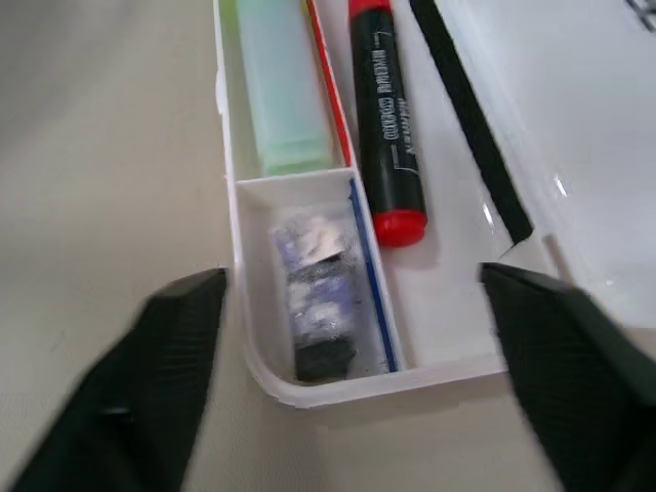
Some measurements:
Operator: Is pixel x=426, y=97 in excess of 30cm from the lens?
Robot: No.
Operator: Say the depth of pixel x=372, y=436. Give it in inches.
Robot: About 4.3in.
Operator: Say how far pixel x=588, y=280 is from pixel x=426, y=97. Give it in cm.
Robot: I get 8.7cm.
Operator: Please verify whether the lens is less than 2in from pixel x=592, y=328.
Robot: No.
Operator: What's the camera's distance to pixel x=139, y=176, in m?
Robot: Estimated at 0.142m.
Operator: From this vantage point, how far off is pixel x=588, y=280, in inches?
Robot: 4.5in, roughly.
